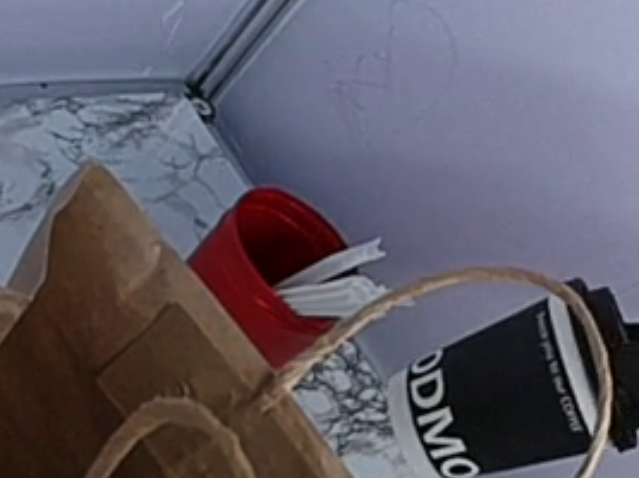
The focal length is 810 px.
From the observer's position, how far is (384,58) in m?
0.796

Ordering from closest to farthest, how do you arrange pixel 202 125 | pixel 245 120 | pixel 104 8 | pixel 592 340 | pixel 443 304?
pixel 592 340 < pixel 104 8 < pixel 443 304 < pixel 202 125 < pixel 245 120

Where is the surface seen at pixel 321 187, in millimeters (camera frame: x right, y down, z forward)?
(3, -54, 858)

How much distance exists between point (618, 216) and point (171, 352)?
540 mm

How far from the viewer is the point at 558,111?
0.697 metres

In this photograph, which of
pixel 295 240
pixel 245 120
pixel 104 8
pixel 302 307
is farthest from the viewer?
pixel 245 120

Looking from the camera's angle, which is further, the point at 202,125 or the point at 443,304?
the point at 202,125

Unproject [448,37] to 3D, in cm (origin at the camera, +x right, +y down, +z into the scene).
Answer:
(12.1, -19.5, 75.2)

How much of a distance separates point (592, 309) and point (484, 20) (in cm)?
43.1

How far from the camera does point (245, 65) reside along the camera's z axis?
895 mm

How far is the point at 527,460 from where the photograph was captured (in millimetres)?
378

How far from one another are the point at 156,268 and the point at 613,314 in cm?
23.1

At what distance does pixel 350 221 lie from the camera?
0.840 meters

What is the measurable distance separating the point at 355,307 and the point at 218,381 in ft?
0.817

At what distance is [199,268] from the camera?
535mm

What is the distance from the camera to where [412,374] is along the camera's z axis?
411 millimetres

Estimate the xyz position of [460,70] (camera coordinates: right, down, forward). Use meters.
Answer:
(0.132, -0.161, 0.749)

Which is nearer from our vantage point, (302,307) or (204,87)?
(302,307)

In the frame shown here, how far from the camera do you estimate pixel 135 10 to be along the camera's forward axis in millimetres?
754

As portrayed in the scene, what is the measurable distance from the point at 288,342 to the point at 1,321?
29.9 centimetres

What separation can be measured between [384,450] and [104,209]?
523 millimetres

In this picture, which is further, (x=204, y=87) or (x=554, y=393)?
(x=204, y=87)

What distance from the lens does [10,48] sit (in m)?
0.687
